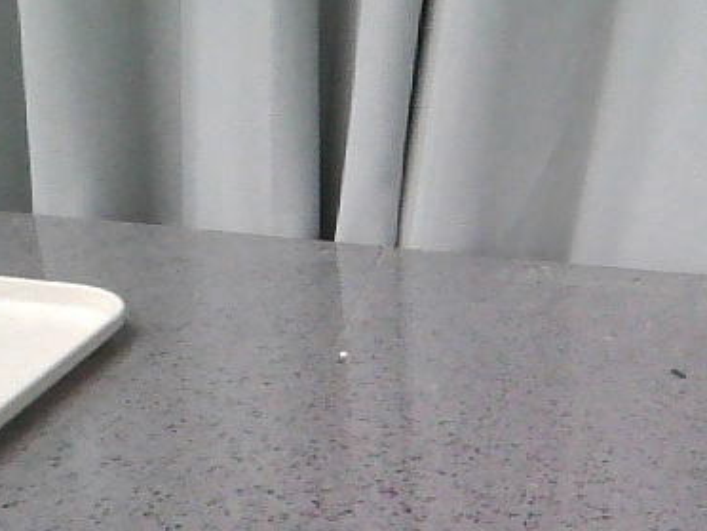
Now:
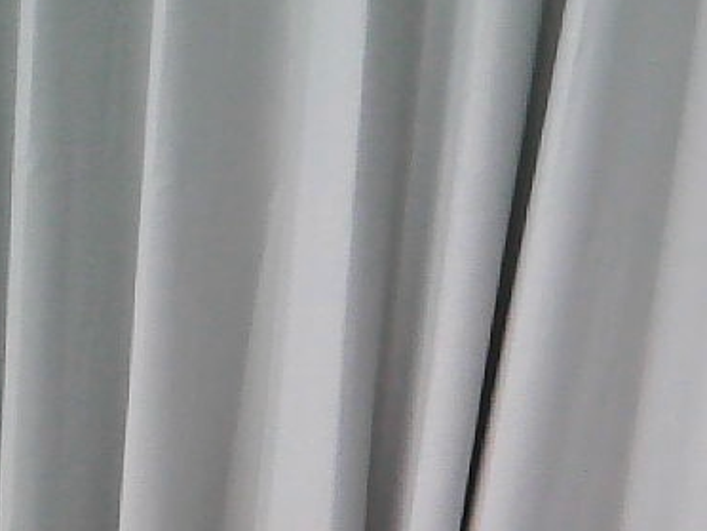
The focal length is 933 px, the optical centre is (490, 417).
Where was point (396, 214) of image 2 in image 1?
out of view
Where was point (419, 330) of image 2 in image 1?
out of view
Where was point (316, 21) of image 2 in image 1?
out of view
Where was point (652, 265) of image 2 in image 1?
out of view
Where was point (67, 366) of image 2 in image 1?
out of view
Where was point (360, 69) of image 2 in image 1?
out of view
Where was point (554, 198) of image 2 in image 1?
out of view
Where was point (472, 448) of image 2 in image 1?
out of view
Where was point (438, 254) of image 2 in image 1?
out of view
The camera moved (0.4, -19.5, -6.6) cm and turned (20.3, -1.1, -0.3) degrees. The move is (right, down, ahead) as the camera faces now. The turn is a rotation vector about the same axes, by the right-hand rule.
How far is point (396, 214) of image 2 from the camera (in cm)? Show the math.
Same point in image 1: out of view, so can't triangulate
Depth by eye ≈ 68.0 cm
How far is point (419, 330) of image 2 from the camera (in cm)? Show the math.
Same point in image 1: out of view, so can't triangulate
Depth by eye ≈ 69.3 cm
